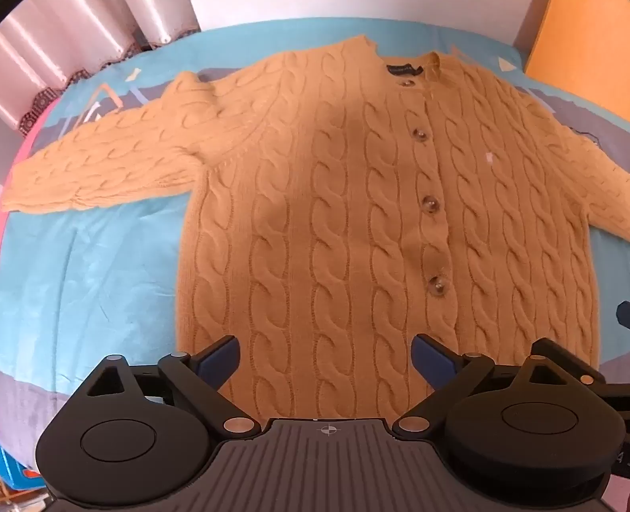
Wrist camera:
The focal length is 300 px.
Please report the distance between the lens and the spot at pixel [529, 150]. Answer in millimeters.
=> Its depth is about 283 mm.
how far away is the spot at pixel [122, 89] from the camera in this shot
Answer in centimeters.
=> Somewhere near 36.0 cm.
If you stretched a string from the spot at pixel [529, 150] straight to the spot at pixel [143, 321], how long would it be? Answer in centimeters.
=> Roughly 47.8 cm.
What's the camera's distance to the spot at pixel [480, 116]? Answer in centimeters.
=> The spot at pixel [480, 116] sits about 29.7 cm away.
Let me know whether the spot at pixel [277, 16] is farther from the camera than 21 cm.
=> Yep
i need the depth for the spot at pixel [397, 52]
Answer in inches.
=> About 14.1 in from the camera.
